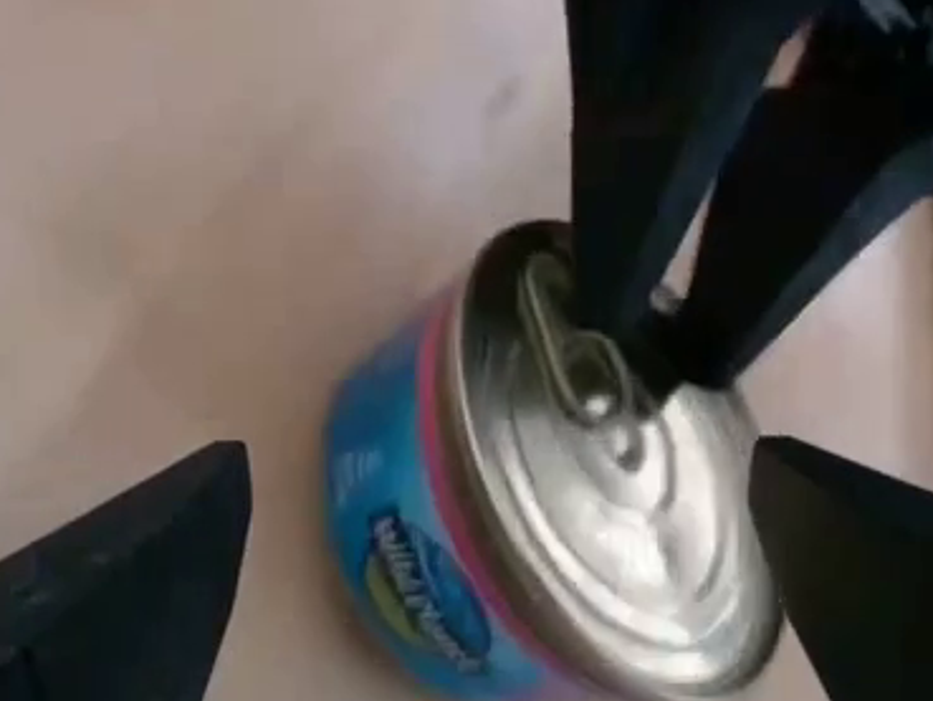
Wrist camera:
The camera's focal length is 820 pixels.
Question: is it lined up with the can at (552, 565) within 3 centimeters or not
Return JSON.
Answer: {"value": true}

